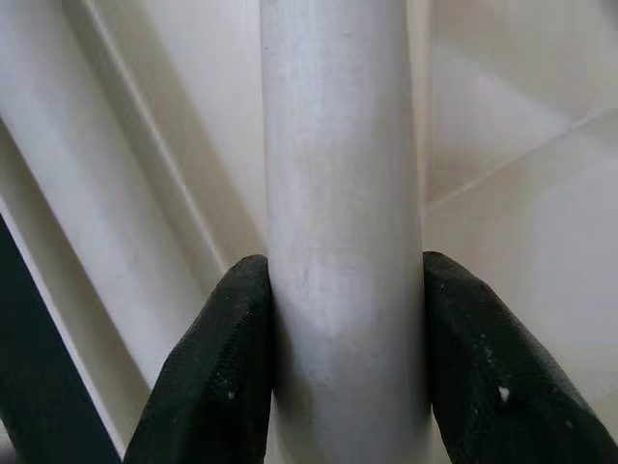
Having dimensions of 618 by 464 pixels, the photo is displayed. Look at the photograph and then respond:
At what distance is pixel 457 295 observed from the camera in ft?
0.24

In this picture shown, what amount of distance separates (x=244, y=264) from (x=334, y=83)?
0.140 feet

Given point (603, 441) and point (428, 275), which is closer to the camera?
point (603, 441)

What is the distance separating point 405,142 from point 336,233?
0.02 m

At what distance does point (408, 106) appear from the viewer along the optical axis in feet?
0.26

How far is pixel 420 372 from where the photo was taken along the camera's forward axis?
3.04 inches

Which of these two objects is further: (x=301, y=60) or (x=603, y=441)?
(x=301, y=60)

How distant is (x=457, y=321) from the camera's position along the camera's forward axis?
6.8cm

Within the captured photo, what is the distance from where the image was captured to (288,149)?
0.252 feet

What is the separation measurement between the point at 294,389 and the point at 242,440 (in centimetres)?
1.5

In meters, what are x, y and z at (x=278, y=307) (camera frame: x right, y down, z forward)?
(-0.006, 0.015, 0.078)

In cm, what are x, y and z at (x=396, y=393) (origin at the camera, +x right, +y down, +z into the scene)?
(1.6, 3.0, 7.3)

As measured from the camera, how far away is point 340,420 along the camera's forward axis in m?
0.07

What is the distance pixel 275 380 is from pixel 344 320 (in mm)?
20

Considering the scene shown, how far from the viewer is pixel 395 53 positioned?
0.08 m

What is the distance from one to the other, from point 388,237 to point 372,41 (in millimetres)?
37

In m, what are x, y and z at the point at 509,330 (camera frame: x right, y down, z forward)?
(0.032, 0.016, 0.064)

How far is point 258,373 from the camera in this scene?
0.07m

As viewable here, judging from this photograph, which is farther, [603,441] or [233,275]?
[233,275]

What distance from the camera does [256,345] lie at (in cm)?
7.0

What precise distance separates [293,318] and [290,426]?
2.2cm
